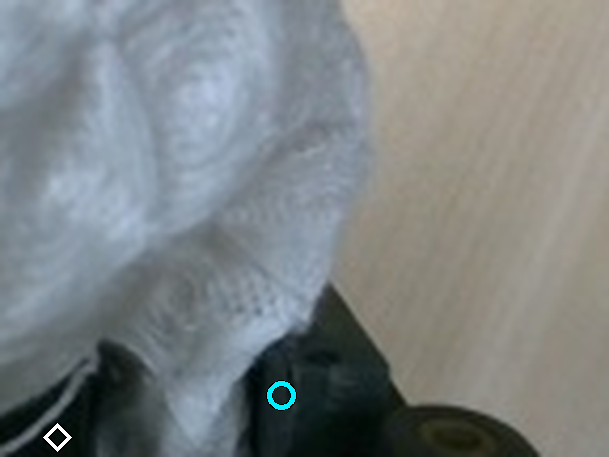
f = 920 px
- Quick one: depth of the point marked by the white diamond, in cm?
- Maybe 7.1 centimeters.
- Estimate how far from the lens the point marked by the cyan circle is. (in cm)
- It's about 8.0 centimeters away.
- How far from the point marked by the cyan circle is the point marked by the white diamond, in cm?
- That's roughly 2.0 centimeters.
